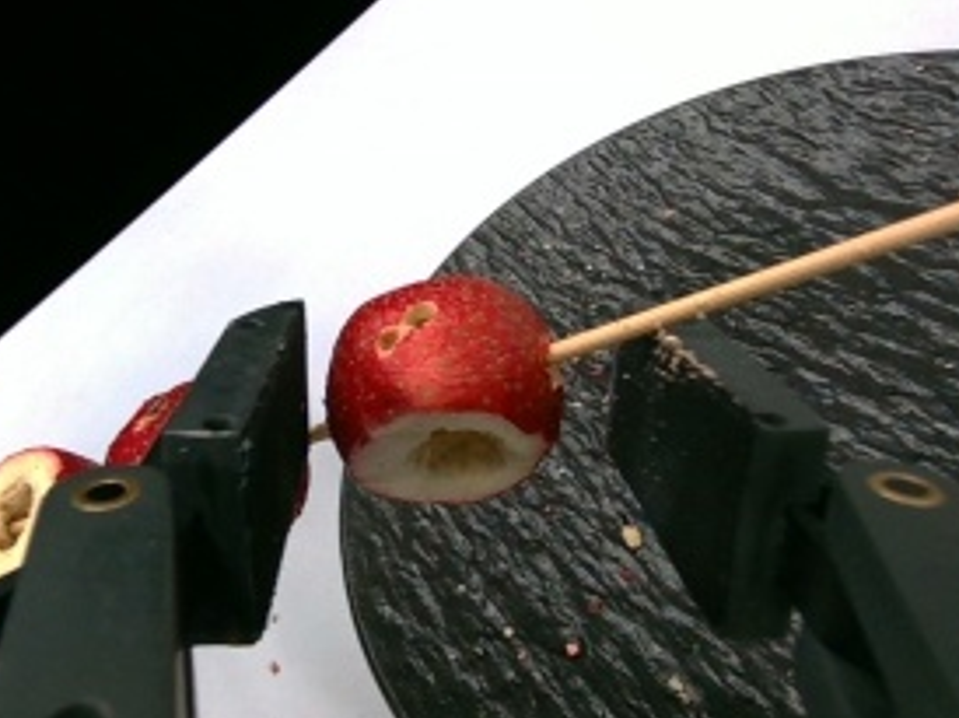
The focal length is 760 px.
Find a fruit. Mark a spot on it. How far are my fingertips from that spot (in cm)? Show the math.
Where the fingertips would meet: pixel (468, 366), depth ≈ 11.2 cm
Fruit: pixel (442, 376), depth ≈ 8.6 cm
Forward = object depth - fingertip depth = 8.6 - 11.2 = -2.6 cm
Right of the fingertips ≈ -0.5 cm
Down from the fingertips ≈ 0.0 cm
Straight-line distance = √(forward² + right² + down²) = √((-2.6)² + (-0.5)² + 0.0²) = 2.6 cm
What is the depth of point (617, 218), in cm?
22.5
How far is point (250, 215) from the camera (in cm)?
41.6
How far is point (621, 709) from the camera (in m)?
0.137
